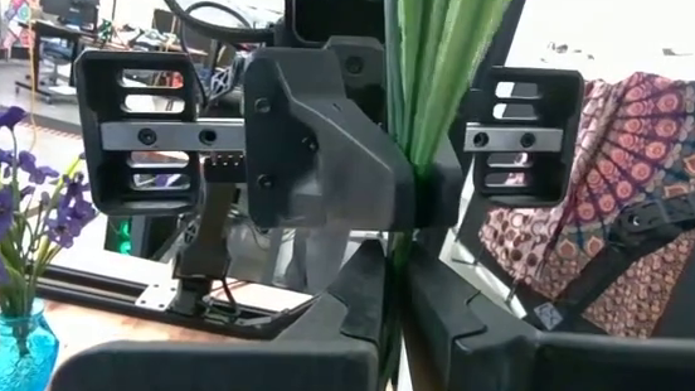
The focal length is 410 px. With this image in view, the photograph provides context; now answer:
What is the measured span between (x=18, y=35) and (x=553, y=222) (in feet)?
19.298

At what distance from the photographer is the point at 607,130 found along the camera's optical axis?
95.01 inches

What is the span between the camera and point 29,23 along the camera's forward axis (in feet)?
15.326

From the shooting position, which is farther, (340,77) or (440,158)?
(340,77)

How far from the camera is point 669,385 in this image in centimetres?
3.5

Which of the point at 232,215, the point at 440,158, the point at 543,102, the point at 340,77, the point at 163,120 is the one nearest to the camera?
the point at 440,158

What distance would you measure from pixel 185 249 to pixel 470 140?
23.08 inches

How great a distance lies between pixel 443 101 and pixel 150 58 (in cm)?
9.9

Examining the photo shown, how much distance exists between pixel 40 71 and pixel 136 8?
134.1cm

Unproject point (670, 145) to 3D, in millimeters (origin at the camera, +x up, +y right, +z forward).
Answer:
(258, 1673, 2060)

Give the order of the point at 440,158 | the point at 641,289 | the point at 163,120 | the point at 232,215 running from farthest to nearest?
the point at 641,289 → the point at 232,215 → the point at 163,120 → the point at 440,158

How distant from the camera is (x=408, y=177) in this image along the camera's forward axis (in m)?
0.084

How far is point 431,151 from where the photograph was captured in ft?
0.295

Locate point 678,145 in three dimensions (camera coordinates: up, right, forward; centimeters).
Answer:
(25.3, 168.5, 202.5)

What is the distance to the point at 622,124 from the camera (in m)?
2.332

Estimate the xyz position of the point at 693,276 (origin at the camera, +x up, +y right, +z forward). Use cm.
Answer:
(-37.5, 159.6, 183.9)

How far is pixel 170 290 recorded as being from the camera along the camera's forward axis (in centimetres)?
73.1

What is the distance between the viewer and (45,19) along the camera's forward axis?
469.6 cm

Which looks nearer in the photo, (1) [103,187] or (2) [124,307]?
(1) [103,187]

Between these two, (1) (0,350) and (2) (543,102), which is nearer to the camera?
(2) (543,102)

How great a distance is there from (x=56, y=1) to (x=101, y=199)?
601.6cm

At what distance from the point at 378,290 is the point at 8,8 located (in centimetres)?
625.3

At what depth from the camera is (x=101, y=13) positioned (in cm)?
483.9
